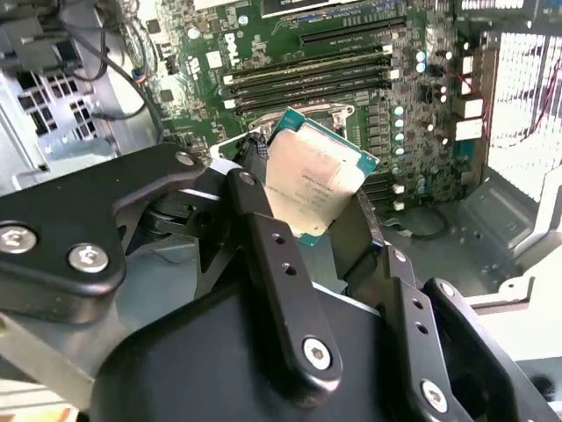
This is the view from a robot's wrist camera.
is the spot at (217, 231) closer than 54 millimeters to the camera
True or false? false
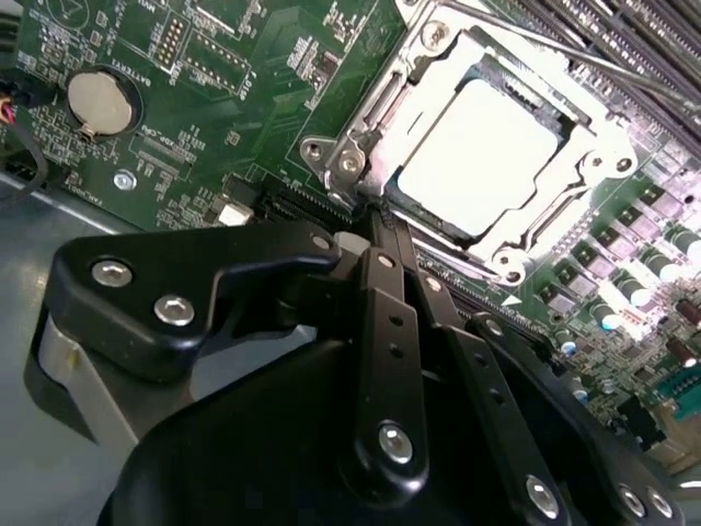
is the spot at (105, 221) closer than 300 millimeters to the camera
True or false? true
